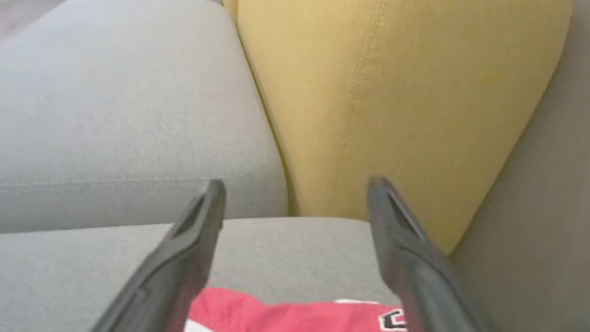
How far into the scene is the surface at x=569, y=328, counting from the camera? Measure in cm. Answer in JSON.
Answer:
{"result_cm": 53.2}
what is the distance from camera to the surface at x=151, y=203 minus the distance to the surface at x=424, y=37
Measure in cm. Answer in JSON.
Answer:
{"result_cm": 7.7}
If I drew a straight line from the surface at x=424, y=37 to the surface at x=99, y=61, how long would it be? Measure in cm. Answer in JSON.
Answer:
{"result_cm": 58.4}
